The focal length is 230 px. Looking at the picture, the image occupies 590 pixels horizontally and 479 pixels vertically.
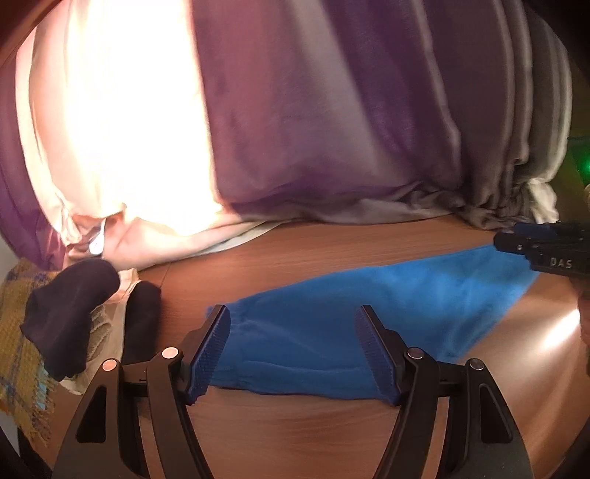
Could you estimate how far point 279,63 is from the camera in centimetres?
21.1

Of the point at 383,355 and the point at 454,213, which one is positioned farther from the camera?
the point at 454,213

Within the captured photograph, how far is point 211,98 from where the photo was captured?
11.32 inches

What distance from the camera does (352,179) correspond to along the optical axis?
0.374 metres

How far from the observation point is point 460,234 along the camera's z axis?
38.1 cm

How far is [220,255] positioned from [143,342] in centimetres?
21.8

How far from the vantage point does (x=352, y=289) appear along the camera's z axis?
1.001ft

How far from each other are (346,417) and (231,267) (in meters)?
0.298

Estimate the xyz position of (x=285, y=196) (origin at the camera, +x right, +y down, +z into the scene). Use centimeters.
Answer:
(-1.3, -9.6, 41.2)

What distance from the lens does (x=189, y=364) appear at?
0.219 ft

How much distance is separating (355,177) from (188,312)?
1.174ft

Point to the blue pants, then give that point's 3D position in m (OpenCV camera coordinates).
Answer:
(332, 313), at (0.052, 0.085, 0.280)

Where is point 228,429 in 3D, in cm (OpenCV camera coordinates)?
(-7.2, 20.5, 18.4)

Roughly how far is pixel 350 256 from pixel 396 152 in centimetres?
23.4

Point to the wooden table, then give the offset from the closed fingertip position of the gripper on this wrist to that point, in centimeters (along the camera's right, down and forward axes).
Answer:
(332,435), offset (4.3, 16.5, 4.3)

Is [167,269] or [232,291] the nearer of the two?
[232,291]

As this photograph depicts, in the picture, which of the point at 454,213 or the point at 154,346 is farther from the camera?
the point at 454,213

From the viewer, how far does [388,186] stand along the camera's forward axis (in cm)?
42.4

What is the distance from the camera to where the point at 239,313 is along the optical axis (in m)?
0.289
